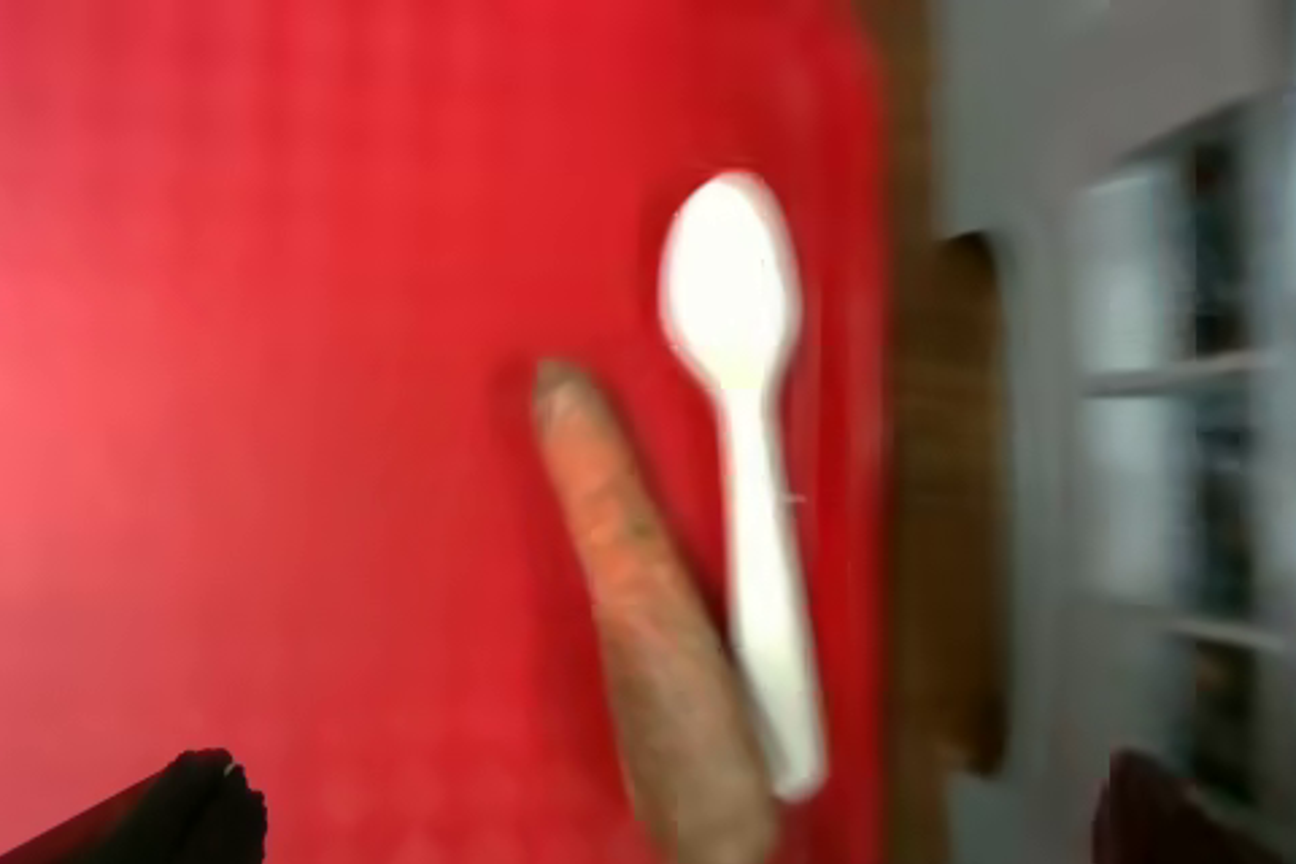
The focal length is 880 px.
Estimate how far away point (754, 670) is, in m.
0.231
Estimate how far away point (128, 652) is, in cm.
20.1
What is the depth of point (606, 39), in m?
0.236
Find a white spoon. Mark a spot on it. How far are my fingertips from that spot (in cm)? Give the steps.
Where the fingertips would meet: at (679, 799), depth ≈ 9.5 cm
White spoon: at (727, 287), depth ≈ 23.1 cm
Ahead = object depth − fingertip depth = 23.1 − 9.5 = 13.6 cm
Right of the fingertips ≈ 1.1 cm
Down from the fingertips ≈ -8.7 cm
Total distance = √(ahead² + right² + down²) = √(13.6² + 1.1² + (-8.7)²) = 16.2 cm
